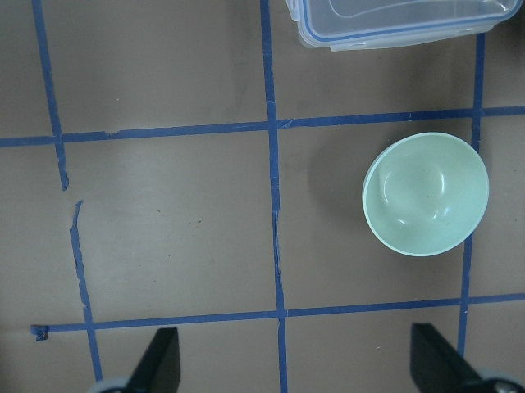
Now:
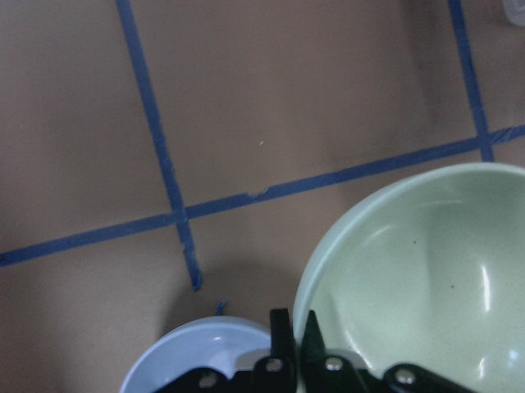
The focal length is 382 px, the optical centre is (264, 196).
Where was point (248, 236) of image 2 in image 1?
[103, 160]
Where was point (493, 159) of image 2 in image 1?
[277, 138]
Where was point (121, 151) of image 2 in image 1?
[22, 88]
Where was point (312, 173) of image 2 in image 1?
[150, 126]
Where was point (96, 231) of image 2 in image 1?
[1, 139]
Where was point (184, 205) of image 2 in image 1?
[62, 132]
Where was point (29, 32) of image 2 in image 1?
out of view
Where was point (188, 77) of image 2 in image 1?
[71, 45]
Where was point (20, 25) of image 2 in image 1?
out of view
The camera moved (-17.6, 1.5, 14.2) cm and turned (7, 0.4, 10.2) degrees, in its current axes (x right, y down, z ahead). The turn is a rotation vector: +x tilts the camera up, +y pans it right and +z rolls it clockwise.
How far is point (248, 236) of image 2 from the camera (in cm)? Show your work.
Same point in image 1: (103, 160)
Lens distortion: small
With the camera's turn undone = (103, 160) rotated by (-7, -0.4, -10.2) degrees = (100, 236)
Disparity in x = 100 - 248 = -148 px
Pixels from centre = 100 - 264 = -164 px
Depth = (focal length * move right - pixels from centre * move ahead) / disparity = (382 * (-17.6) - (-164) * 14.2) / (-148) = (-6723.2 - (-2328.8)) / (-148) = -4394.4 / (-148) = 29.7 cm
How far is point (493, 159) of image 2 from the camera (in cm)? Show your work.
Same point in image 1: (277, 138)
Lens distortion: small
With the camera's turn undone = (277, 138) rotated by (-7, -0.4, -10.2) degrees = (268, 184)
Disparity in x = 268 - 493 = -225 px
Pixels from centre = 268 - 264 = 4 px
Depth = (focal length * move right - pixels from centre * move ahead) / disparity = (382 * (-17.6) - 4 * 14.2) / (-225) = (-6723.2 - 56.8) / (-225) = -6780 / (-225) = 30.1 cm
